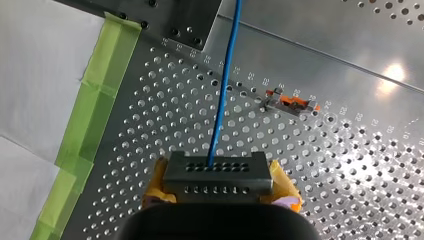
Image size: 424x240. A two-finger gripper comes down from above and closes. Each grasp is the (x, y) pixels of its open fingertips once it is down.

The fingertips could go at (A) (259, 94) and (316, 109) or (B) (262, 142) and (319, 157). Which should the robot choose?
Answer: A

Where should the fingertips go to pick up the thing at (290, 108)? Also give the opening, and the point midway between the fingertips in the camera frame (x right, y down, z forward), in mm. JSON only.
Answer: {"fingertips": [[282, 118], [294, 83]], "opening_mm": 30, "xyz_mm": [62, -23, 249]}

